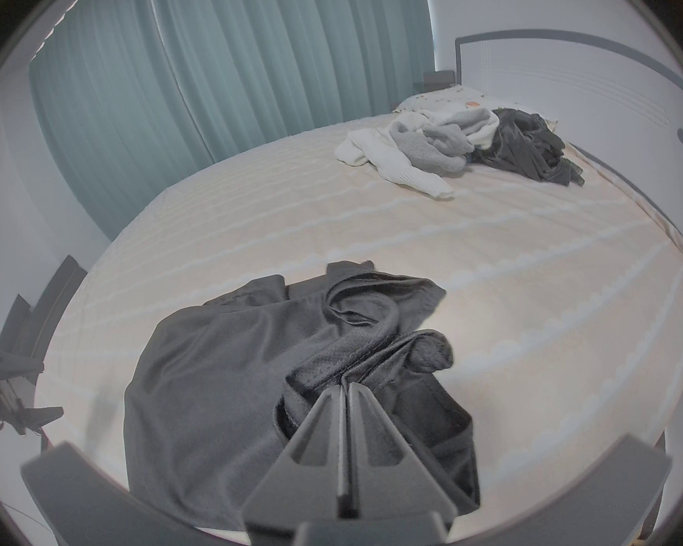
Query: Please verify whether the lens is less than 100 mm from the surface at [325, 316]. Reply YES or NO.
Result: NO.
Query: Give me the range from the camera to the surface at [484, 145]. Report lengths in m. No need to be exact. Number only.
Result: 0.30
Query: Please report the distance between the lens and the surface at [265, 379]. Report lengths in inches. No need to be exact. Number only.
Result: 5
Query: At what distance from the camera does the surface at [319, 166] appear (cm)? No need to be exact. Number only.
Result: 46
